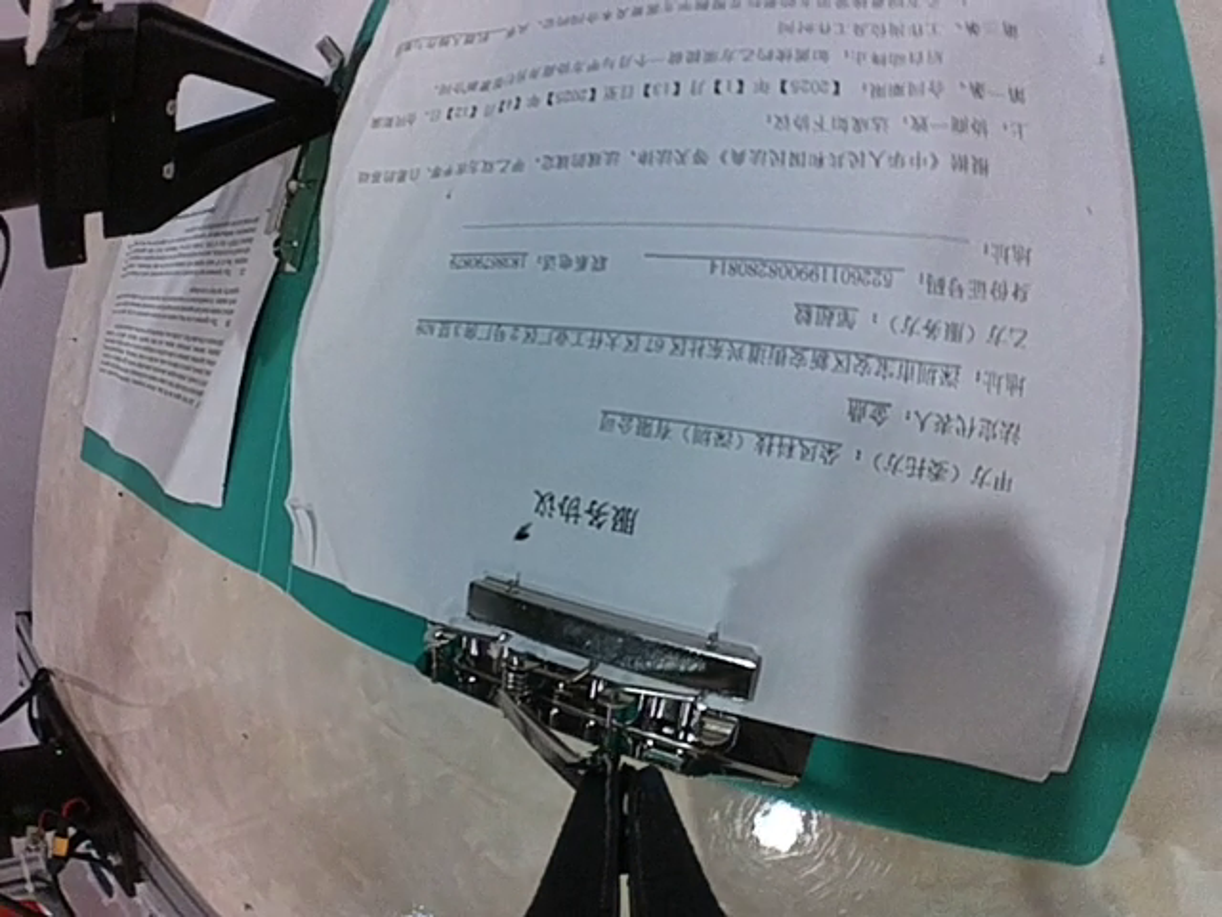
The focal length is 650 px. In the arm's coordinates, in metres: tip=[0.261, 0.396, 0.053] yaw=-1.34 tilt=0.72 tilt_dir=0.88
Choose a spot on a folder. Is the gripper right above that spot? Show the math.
Folder: at (1146, 384)
Spot straight below the gripper: (683, 746)
Offset right in the picture ≈ 0.091 m
Offset up in the picture ≈ 0.062 m
Picture right, in the arm's axes = (cos(yaw), sin(yaw)) = (cos(-1.34), sin(-1.34)) = (0.229, -0.973)
Picture up, in the arm's axes = (-sin(yaw), cos(yaw)) = (0.973, 0.229)
Move = offset right × picture right + offset up × picture up = 0.091 × (0.229, -0.973) + 0.062 × (0.973, 0.229) = (0.081, -0.074) m
Target = tip + move = (0.261, 0.396) + (0.081, -0.074) = (0.342, 0.322) m
Distance to move = √(0.081² + (-0.074)²) = 0.110 m
Lined up (within 0.02 m)? 0.110 ≥ 0.02, so no
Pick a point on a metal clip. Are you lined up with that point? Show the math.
Metal clip: at (611, 646)
Spot straight below the gripper: (683, 746)
Offset right in the picture ≈ -0.015 m
Offset up in the picture ≈ 0.019 m
Picture right, in the arm's axes = (cos(yaw), sin(yaw)) = (cos(-1.34), sin(-1.34)) = (0.229, -0.973)
Picture up, in the arm's axes = (-sin(yaw), cos(yaw)) = (0.973, 0.229)
Move = offset right × picture right + offset up × picture up = -0.015 × (0.229, -0.973) + 0.019 × (0.973, 0.229) = (0.015, 0.019) m
Target = tip + move = (0.261, 0.396) + (0.015, 0.019) = (0.276, 0.415) m
Distance to move = √(0.015² + 0.019²) = 0.024 m
Lined up (within 0.02 m)? 0.024 ≥ 0.02, so no
